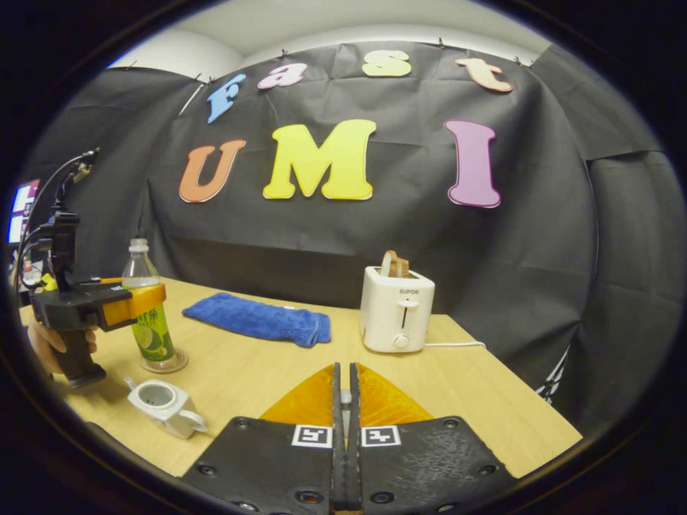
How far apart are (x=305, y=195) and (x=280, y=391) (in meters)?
0.59

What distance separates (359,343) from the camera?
473 mm

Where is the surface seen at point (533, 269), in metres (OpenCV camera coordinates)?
(0.544, 0.021, 0.514)

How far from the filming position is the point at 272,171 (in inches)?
28.05

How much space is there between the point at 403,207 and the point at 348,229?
171mm

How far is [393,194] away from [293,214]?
0.30 metres

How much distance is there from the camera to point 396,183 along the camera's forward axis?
61.2cm

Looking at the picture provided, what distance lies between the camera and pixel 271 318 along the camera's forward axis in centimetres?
53.3

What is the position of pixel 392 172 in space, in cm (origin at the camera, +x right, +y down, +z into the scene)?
(13.6, -27.3, 61.2)

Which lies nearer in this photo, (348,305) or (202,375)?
(202,375)

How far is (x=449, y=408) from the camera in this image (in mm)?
234

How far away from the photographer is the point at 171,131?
79.5cm

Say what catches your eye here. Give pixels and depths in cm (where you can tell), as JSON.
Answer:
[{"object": "bottle", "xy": [154, 340], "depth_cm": 23.6}, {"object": "folded blue cloth", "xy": [257, 320], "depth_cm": 51.4}, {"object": "teapot lid", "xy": [343, 397]}, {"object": "white teapot", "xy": [163, 407]}, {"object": "white toaster", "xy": [397, 318], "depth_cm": 41.6}, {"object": "coaster", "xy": [174, 366], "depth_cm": 26.6}]

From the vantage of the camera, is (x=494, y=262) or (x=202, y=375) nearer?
(x=202, y=375)

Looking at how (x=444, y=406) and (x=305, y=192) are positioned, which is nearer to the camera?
(x=444, y=406)

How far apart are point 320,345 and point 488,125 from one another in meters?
0.82

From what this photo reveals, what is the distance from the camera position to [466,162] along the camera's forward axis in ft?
1.74

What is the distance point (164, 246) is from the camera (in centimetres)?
83.8
